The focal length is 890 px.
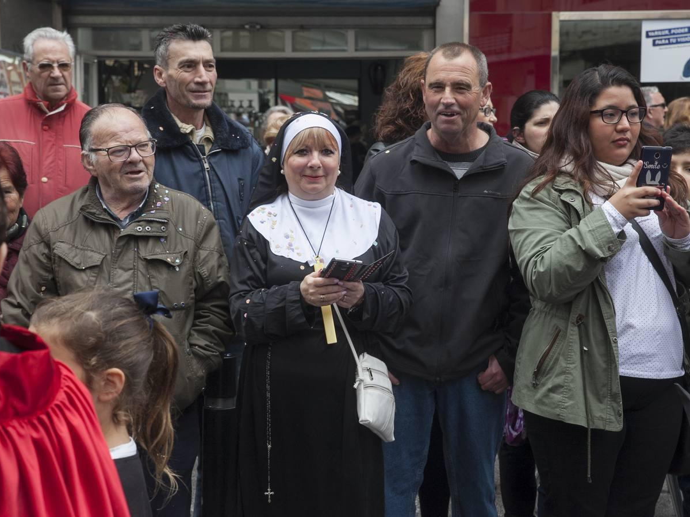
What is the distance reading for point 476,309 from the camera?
3.38 metres

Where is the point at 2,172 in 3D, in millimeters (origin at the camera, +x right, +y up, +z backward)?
(-1395, 352, -3653)

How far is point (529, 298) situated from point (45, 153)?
2.53 m

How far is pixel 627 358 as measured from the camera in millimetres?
3018

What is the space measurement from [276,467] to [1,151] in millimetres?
1755

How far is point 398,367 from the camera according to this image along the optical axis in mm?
3446

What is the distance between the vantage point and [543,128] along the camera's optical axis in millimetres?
4798

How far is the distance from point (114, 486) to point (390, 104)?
289cm

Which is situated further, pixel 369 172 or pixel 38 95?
pixel 38 95

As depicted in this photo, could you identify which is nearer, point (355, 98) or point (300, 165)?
point (300, 165)

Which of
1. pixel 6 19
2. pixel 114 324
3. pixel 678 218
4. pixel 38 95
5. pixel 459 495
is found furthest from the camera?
pixel 6 19

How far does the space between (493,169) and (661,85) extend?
231 inches

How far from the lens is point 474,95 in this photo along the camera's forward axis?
3.49 m

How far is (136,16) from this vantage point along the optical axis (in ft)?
30.5

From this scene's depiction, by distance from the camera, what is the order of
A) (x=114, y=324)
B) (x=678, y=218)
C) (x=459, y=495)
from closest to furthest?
(x=114, y=324) → (x=678, y=218) → (x=459, y=495)

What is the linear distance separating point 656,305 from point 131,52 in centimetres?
759

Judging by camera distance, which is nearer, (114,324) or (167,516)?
(114,324)

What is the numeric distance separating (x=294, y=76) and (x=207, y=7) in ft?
4.19

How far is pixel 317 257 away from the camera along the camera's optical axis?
3.32m

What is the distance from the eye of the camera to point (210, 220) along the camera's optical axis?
3.51 m

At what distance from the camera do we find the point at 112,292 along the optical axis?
2652 mm

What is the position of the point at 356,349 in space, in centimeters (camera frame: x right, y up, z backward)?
(4, -34, -331)

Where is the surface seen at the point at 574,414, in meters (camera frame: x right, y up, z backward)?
(0.77, -0.52, -2.98)
